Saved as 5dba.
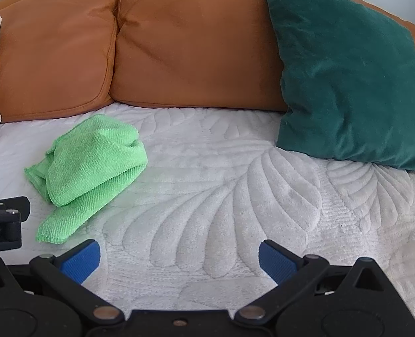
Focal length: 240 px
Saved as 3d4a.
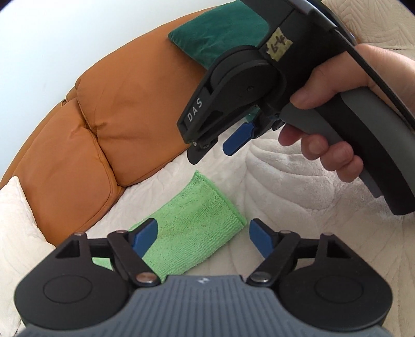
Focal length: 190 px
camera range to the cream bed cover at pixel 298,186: 16.9 cm
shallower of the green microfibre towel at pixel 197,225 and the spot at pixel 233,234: the spot at pixel 233,234
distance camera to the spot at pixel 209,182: 23.9 cm
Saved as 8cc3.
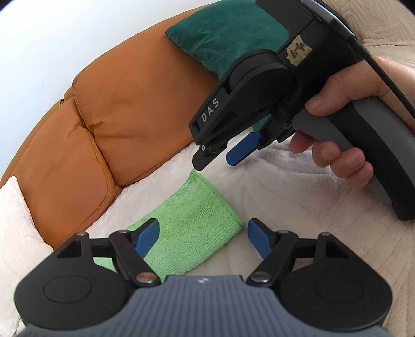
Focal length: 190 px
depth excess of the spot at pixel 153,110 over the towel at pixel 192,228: 22.9 cm
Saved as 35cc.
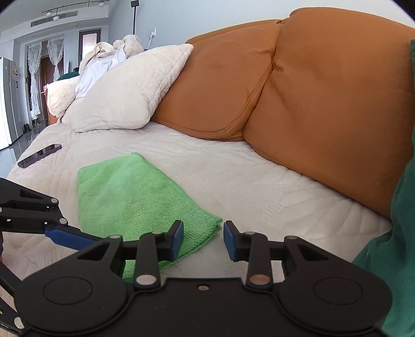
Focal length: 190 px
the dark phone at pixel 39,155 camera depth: 38.5 cm
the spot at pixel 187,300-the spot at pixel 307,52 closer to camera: the spot at pixel 187,300
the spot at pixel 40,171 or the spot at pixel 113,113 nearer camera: the spot at pixel 40,171
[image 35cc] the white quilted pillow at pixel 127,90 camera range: 46.0 cm
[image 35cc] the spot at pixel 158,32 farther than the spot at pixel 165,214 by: 113.4 cm
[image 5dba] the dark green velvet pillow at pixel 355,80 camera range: 30.7 cm
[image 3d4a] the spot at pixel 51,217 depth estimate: 39.1 cm
